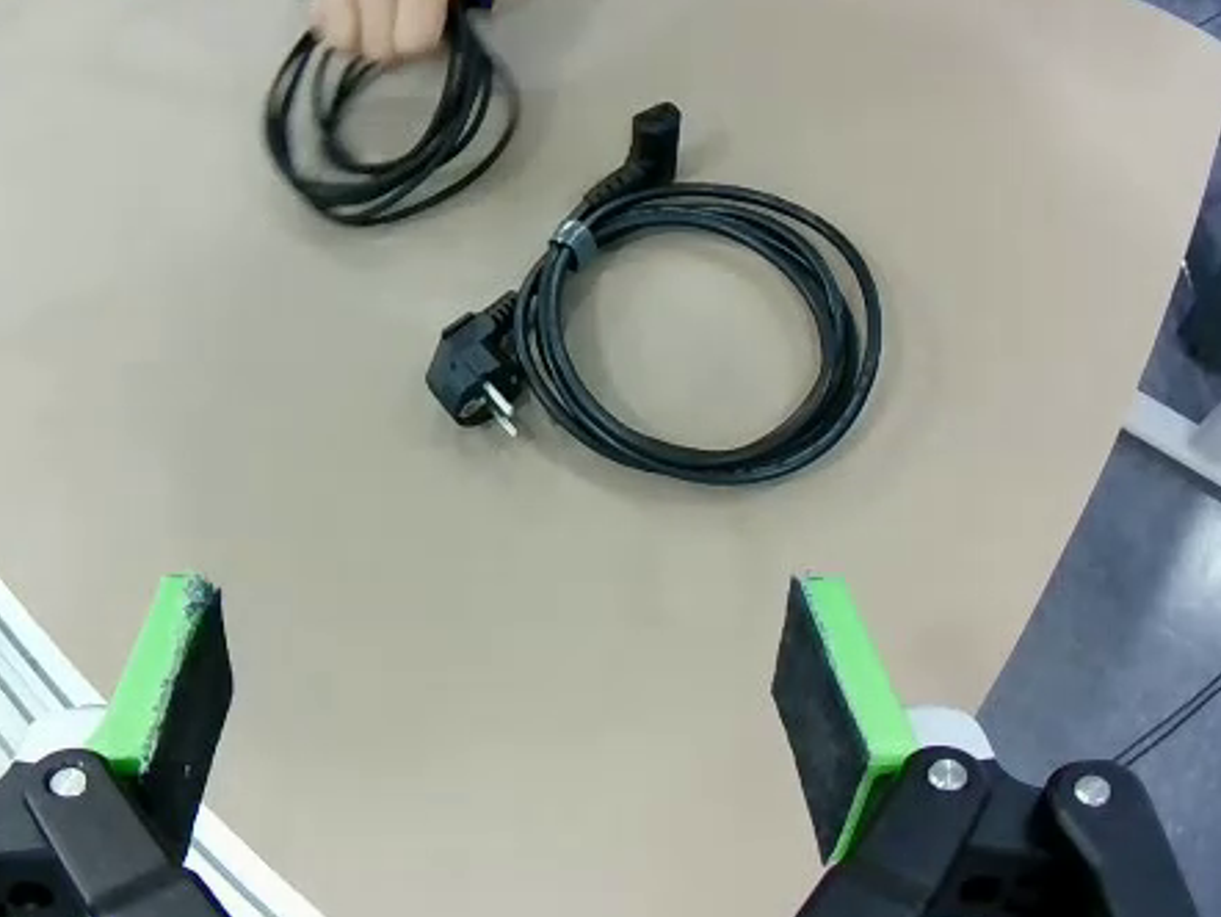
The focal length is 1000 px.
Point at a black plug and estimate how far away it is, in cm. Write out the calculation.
Pixel: (473, 374)
Edge pixels: (473, 313), (473, 423)
Size in the image = 423 - 313 = 110 px
True size: about 4.9 cm
Depth = focal length * true size / size in the image = 1000 * 4.9 / 110 = 44.5 cm
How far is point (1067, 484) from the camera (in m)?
0.358
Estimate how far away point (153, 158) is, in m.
0.584
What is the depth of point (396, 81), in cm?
55.4
